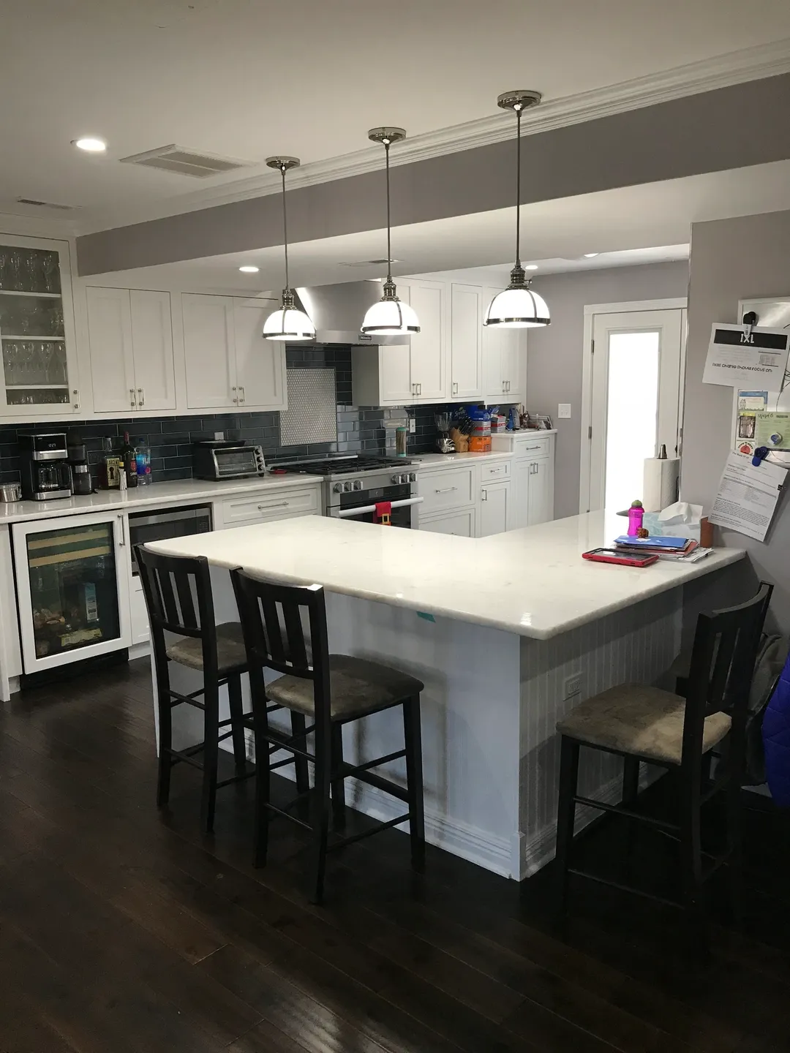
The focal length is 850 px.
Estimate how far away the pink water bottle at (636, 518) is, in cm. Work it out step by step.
Edges: (636, 500), (635, 537)
True span ≈ 14.4 cm
Apparent span = √((636 - 635)² + (537 - 500)²) = 37 px
Distance = focal length · true span / apparent span = 850 · 14.4 / 37 = 330.8 cm
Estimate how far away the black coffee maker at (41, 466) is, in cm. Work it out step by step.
Edges: (45, 433), (45, 500)
True span ≈ 37.0 cm
Apparent span = 500 - 433 = 67 px
Distance = focal length · true span / apparent span = 850 · 37.0 / 67 = 469.4 cm
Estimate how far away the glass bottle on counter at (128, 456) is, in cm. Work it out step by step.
Edges: (125, 432), (132, 487)
True span ≈ 34.6 cm
Apparent span = √((132 - 125)² + (487 - 432)²) = 55 px
Distance = focal length · true span / apparent span = 850 · 34.6 / 55 = 534.7 cm
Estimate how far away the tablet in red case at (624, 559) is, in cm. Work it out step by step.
Edges: (584, 553), (656, 562)
True span ≈ 25.9 cm
Apparent span = √((656 - 584)² + (562 - 553)²) = 73 px
Distance = focal length · true span / apparent span = 850 · 25.9 / 73 = 301.6 cm
